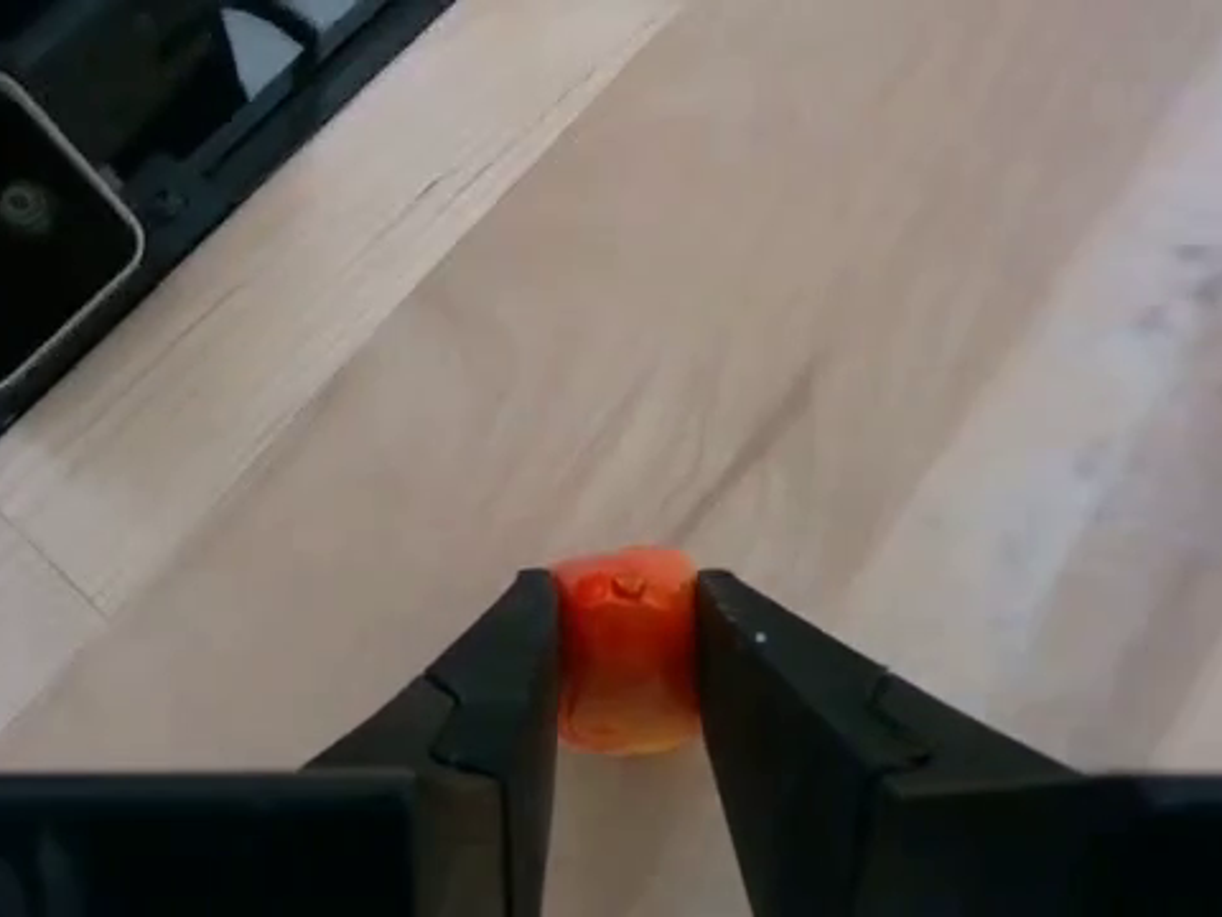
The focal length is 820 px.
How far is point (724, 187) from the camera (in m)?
0.159
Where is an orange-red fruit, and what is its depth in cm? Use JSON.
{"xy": [630, 711], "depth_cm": 10.2}
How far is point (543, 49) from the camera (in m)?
0.178
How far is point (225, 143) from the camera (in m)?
0.171
